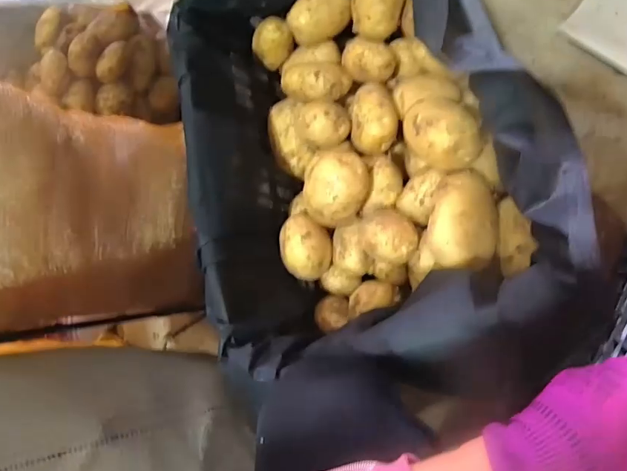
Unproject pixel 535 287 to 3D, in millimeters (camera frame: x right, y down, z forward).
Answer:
(160, 36, 301)

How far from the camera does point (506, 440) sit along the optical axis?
0.215 meters

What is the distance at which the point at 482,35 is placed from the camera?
1.139 feet

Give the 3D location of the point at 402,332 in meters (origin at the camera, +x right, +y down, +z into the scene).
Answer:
(0.072, 0.079, 0.358)

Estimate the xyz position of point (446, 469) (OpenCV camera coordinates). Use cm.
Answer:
(7.0, 13.1, 22.4)

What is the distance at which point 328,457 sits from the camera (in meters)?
0.281

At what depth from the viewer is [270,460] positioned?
305 millimetres

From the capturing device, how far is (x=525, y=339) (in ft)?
1.028

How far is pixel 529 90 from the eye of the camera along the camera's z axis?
327mm

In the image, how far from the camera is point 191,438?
0.422 metres

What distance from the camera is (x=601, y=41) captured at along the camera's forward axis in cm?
51.9

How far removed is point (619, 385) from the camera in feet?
0.632
